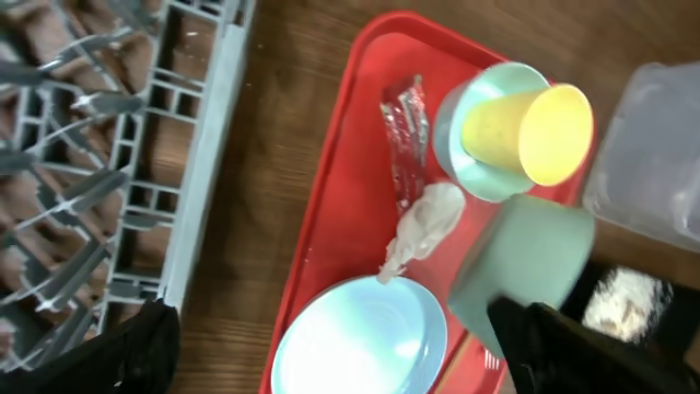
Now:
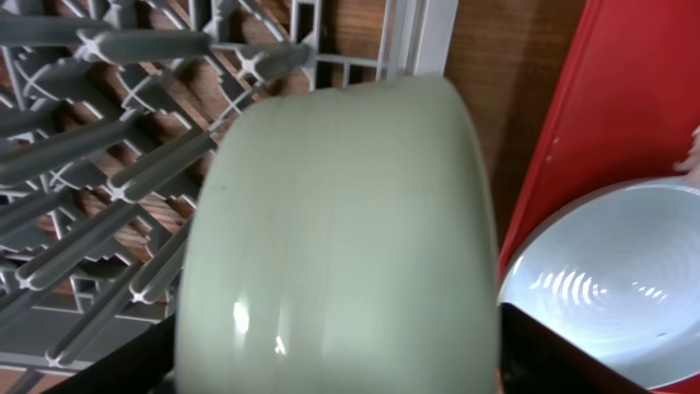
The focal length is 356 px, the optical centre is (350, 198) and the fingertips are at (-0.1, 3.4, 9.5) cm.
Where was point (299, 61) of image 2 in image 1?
[115, 185]
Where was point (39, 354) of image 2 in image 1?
out of view
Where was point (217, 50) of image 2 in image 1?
[36, 165]
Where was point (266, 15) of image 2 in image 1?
[90, 147]
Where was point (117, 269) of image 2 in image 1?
out of view
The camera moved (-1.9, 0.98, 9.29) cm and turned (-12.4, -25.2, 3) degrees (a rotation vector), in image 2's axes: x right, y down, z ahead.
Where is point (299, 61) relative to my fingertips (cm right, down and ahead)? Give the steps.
In image 1: (115, 185)
Lens distortion: small
With the camera's turn undone = (115, 185) rotated by (12.4, 25.2, -3) degrees = (294, 120)
Disparity in y = 120 - 61 = 59 px
Pixels from centre = 120 - 198 = -78 px
Depth = (focal length * move down - pixels from centre * move ahead) / disparity = (356 * 0.98 - (-78) * 9.29) / 59 = (348.88 - (-724.62)) / 59 = 1073.5 / 59 = 18.2 cm
Right of the camera = (x - centre x) * depth / focal length = (299 - 350) * 18.2 / 356 = -2.6 cm
Down from the camera = (y - centre y) * depth / focal length = (61 - 198) * 18.2 / 356 = -7.0 cm
Offset = (right, down, depth) - fingertips = (-2.6, -7.0, 18.2) - (-0.1, 3.4, 9.5) = (-2.5, -10.4, 8.7) cm
Between the fingers? no
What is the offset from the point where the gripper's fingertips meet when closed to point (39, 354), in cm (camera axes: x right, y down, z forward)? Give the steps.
In image 1: out of view, so can't triangulate
Estimated depth: about 24.1 cm
Right of the camera: about -21.3 cm
Down from the camera: about 10.7 cm
Offset = (right, down, depth) - fingertips = (-21.3, 10.7, 24.1) - (-0.1, 3.4, 9.5) = (-21.2, 7.3, 14.6) cm
Between the fingers? no
